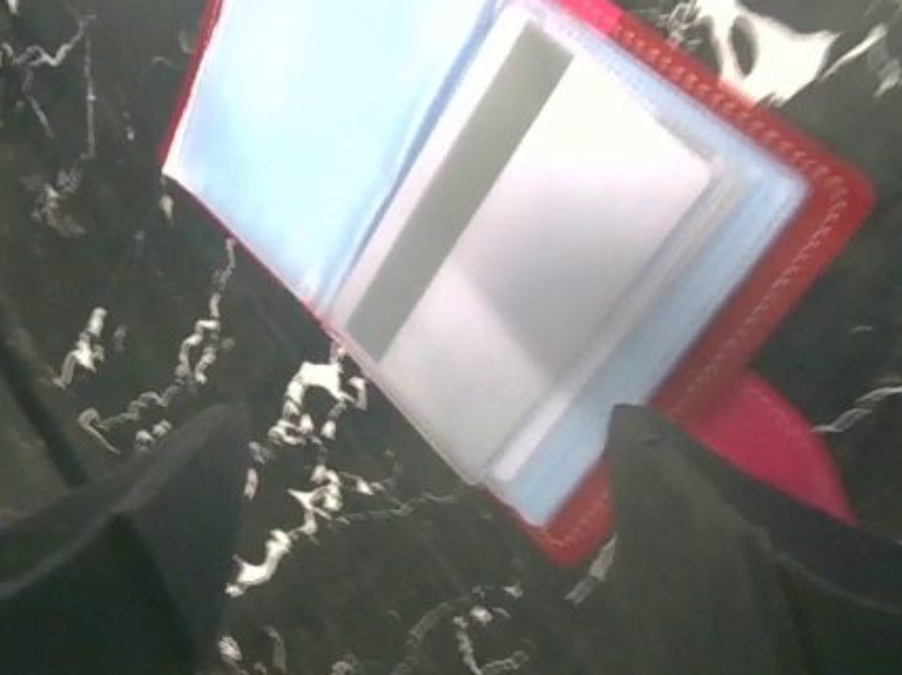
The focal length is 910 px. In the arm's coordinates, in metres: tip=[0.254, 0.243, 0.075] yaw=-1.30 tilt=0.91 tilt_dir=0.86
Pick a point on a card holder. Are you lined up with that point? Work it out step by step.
Card holder: at (544, 223)
Where the gripper would land if lowered vertically: (559, 369)
Gap right in the image ≈ -0.003 m
Gap up in the image ≈ 0.030 m
Image right, in the arm's axes = (cos(yaw), sin(yaw)) = (cos(-1.30), sin(-1.30)) = (0.267, -0.964)
Image up, in the arm's axes = (-sin(yaw), cos(yaw)) = (0.964, 0.267)
Move = gap right * image right + gap up * image up = -0.003 * (0.267, -0.964) + 0.030 * (0.964, 0.267) = (0.028, 0.011) m
Target = tip + move = (0.254, 0.243) + (0.028, 0.011) = (0.282, 0.254) m
Length of the move = sqrt(0.028^2 + 0.011^2) = 0.030 m
Lined up (within 0.02 m)? 0.030 >= 0.02, so no
